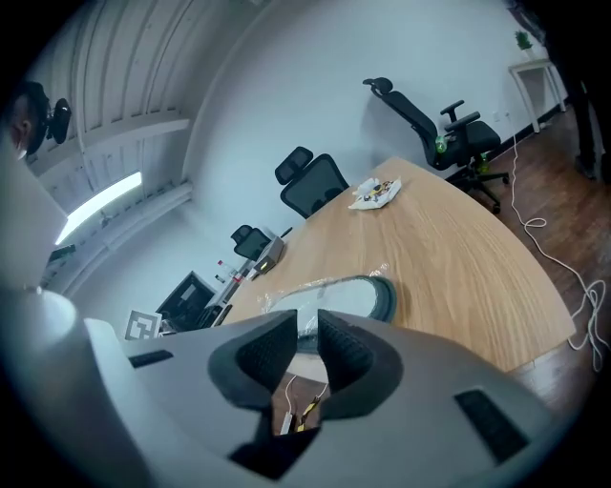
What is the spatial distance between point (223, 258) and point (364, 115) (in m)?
3.11

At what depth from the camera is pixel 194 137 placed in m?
1.55

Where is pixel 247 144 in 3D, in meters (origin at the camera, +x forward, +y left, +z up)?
(1.475, 0.703, 1.190)

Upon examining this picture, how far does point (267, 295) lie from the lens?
18.89 inches

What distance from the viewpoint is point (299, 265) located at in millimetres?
471

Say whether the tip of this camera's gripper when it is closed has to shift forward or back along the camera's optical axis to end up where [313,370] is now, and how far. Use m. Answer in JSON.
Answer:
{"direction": "forward", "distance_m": 0.052}

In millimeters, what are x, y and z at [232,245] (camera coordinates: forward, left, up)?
(2615, 1423, -55)

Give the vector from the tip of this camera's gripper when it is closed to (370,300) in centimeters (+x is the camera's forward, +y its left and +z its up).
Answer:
(4.6, -8.3, -1.5)

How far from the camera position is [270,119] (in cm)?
124.7

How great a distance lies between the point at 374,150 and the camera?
3.832ft

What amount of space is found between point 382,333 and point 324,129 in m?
1.62

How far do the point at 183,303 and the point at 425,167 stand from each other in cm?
399.7

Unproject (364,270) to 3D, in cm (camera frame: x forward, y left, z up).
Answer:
(23.8, -10.1, -4.8)

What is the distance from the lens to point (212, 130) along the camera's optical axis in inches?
56.72

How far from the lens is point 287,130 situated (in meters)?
1.28

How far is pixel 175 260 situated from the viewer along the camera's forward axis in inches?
81.67

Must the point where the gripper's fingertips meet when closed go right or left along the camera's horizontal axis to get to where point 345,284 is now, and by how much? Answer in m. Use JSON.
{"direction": "right", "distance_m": 0.066}

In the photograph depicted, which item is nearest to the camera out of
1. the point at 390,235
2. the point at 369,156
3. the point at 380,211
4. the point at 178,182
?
the point at 390,235

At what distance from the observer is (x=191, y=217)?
244.4 cm

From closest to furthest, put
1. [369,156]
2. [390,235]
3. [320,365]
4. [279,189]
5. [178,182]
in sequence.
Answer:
[320,365] < [390,235] < [369,156] < [279,189] < [178,182]

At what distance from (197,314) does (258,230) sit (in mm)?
2020

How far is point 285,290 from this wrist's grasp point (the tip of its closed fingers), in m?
0.32

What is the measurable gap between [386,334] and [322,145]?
1.61 metres

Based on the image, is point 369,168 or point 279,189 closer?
point 369,168

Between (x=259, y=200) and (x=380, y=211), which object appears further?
(x=259, y=200)

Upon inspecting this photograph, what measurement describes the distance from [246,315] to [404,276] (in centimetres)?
53.2

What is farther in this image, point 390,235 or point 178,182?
point 178,182
